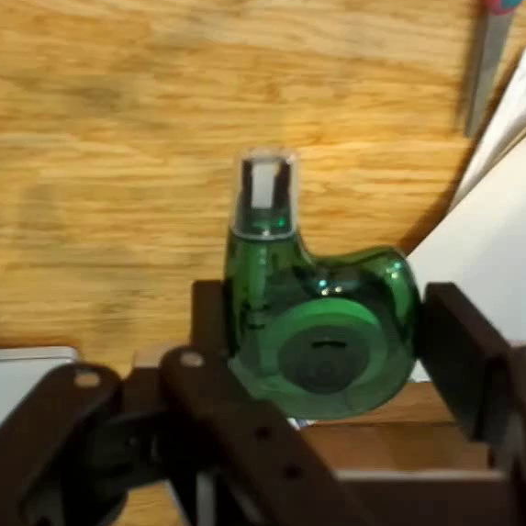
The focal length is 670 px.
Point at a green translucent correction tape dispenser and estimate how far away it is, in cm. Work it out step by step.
Location: (322, 310)
Endpoints: (224, 284), (415, 284)
Apparent span = 415 - 224 = 191 px
True span: about 4.5 cm
Distance from the camera = focal length * true span / apparent span = 670 * 4.5 / 191 = 15.8 cm
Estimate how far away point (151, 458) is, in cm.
11.9
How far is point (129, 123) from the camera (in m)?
0.27
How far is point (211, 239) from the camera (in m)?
0.32
